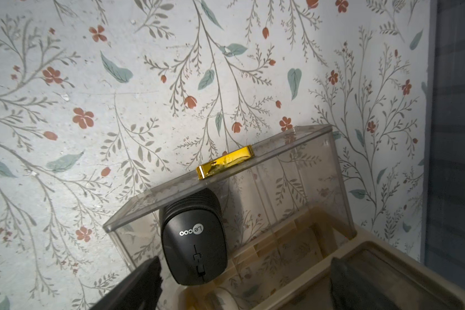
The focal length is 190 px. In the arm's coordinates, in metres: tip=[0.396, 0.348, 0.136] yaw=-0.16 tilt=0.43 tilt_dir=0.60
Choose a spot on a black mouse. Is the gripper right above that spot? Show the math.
Black mouse: pixel (193, 237)
Going straight down, the gripper lands at: (214, 192)
Error right in the picture ≈ -0.025 m
Error up in the picture ≈ -0.022 m
Picture right, in the arm's axes = (cos(yaw), sin(yaw)) = (cos(-0.16), sin(-0.16)) = (0.987, -0.159)
Picture up, in the arm's axes = (-sin(yaw), cos(yaw)) = (0.159, 0.987)
Move = error right * picture right + error up * picture up = -0.025 * (0.987, -0.159) + (-0.022) * (0.159, 0.987) = (-0.028, -0.018) m
Target = tip + move = (0.396, 0.348) + (-0.028, -0.018) = (0.368, 0.330) m
Length of the move = sqrt((-0.028)^2 + (-0.018)^2) = 0.033 m
Lined up (within 0.02 m)? 0.033 >= 0.02, so no
